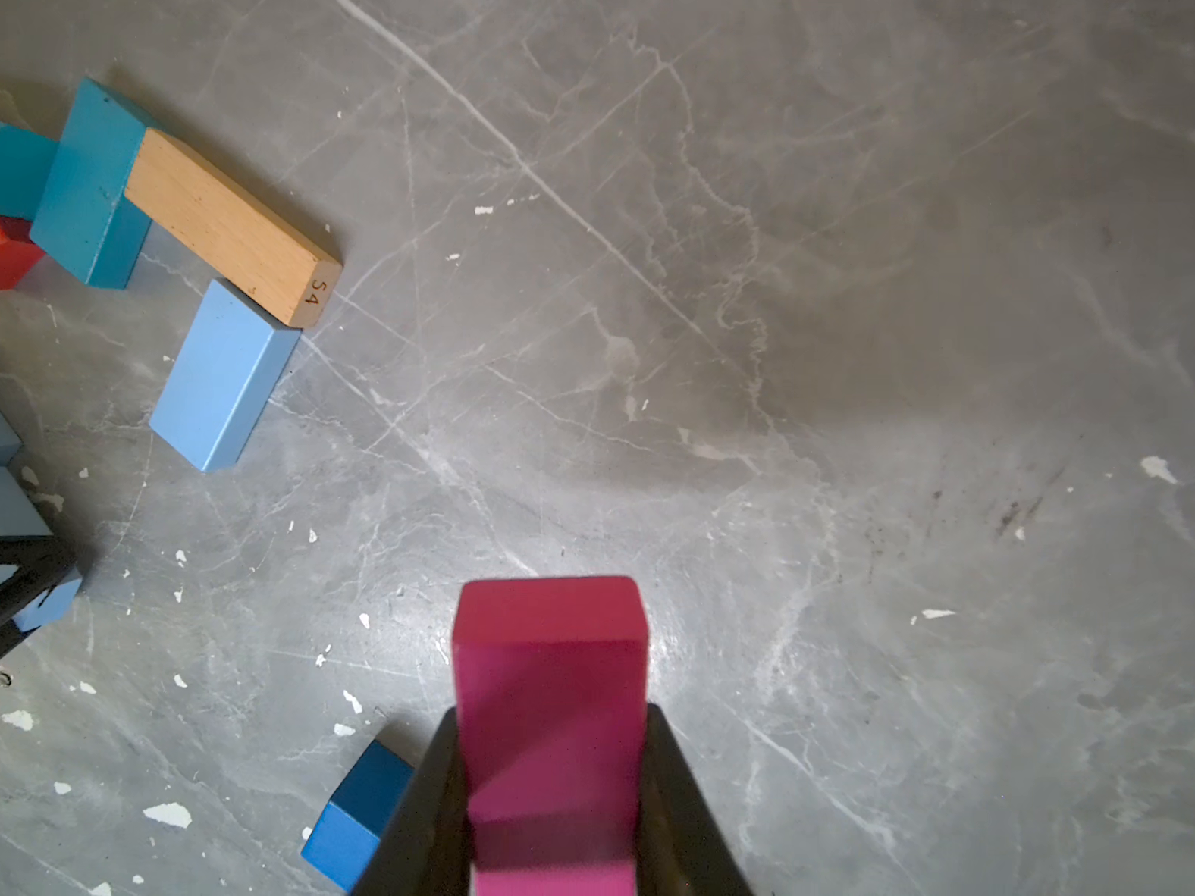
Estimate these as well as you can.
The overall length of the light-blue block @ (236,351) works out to 6.1 cm.
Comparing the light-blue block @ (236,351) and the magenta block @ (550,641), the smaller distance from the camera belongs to the magenta block.
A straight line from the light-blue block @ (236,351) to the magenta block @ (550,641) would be 16.3 cm long.
